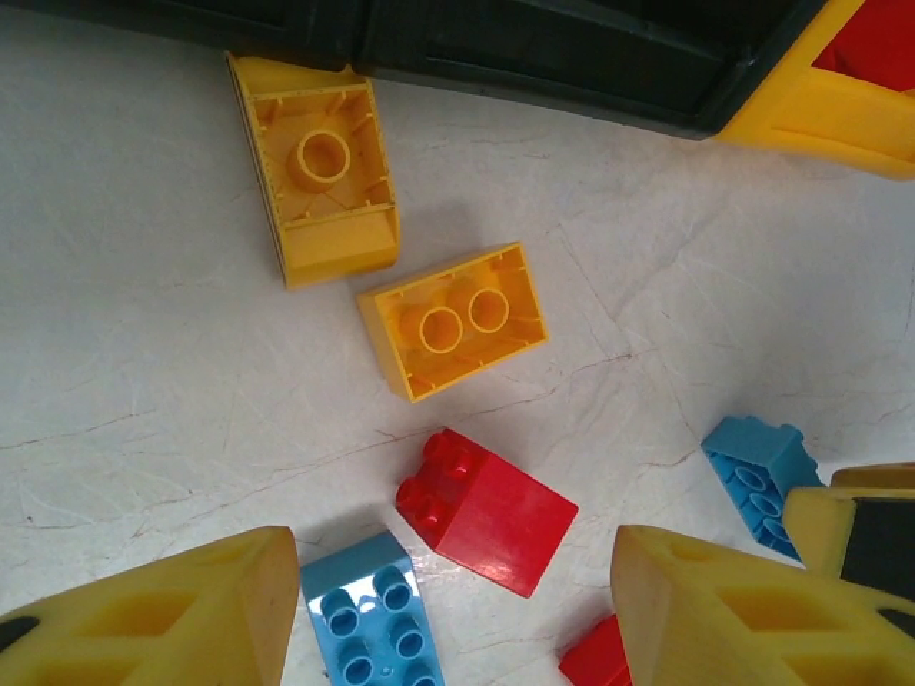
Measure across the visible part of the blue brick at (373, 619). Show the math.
True size: about 3.1 cm
Edge pixels: (317, 636), (422, 606)
Size in pixels = sqrt((422 - 317)^2 + (636 - 606)^2) = 109 px
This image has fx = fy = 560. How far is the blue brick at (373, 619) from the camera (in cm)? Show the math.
Distance from the camera = focal length * true size / size in pixels = 560 * 3.1 / 109 = 15.9 cm
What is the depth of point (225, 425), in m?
0.16
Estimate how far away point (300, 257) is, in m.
0.14
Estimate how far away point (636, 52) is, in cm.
15.3
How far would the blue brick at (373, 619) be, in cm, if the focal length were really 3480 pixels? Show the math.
Distance from the camera = focal length * true size / size in pixels = 3480 * 3.1 / 109 = 99.0 cm
